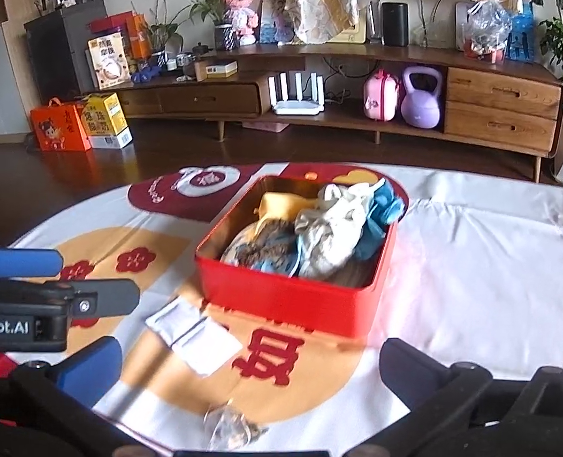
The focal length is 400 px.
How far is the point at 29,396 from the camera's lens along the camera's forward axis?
6.7 centimetres

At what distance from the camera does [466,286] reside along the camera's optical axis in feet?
1.325

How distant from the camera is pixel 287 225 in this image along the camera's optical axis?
0.437m

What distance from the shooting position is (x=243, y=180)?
0.635m

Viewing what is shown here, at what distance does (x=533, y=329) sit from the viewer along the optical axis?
341 mm

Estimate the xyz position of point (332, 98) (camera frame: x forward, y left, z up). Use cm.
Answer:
(195.1, -26.3, 66.4)

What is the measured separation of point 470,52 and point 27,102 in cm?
282.7

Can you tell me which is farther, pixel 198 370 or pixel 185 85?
pixel 185 85

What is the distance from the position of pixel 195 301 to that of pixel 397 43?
166.9 cm

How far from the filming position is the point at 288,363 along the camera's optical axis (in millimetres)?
343

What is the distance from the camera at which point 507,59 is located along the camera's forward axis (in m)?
1.482

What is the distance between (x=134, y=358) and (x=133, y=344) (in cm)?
1.7

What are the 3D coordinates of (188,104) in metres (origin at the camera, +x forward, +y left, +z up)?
(1.934, 0.466, 0.637)

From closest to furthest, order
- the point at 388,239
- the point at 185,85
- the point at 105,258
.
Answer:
the point at 388,239 < the point at 105,258 < the point at 185,85

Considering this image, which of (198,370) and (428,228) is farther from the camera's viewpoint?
(428,228)

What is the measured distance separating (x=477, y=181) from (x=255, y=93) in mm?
1383

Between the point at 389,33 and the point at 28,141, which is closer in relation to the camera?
the point at 389,33

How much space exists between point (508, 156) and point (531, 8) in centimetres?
71.9

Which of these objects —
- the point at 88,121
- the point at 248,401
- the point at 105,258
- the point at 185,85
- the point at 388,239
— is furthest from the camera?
the point at 88,121

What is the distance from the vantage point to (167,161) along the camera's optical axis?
1.905 m

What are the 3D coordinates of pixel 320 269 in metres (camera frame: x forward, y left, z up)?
(0.390, -0.038, -0.040)

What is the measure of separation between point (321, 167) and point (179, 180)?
24.0cm

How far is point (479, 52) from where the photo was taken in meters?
1.402
